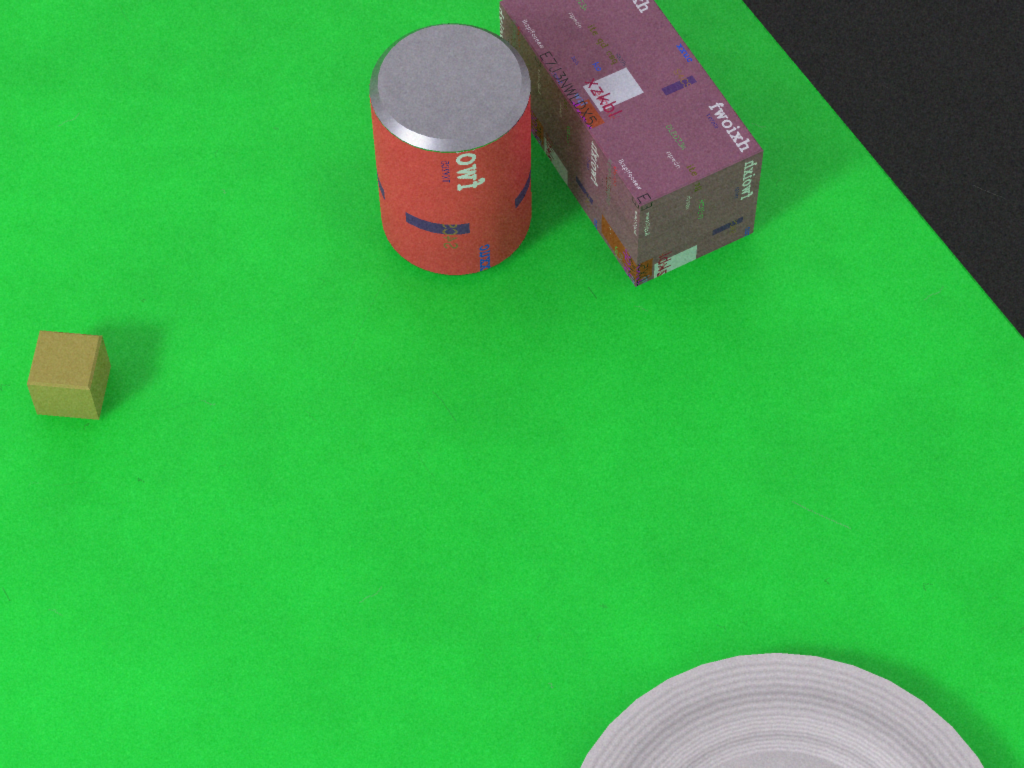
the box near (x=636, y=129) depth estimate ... 118.9 centimetres
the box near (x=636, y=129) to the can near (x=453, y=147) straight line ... 10.0 centimetres
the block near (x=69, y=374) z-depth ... 116.9 centimetres
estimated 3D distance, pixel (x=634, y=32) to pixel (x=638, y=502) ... 23.1 centimetres
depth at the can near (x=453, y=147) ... 113.8 centimetres
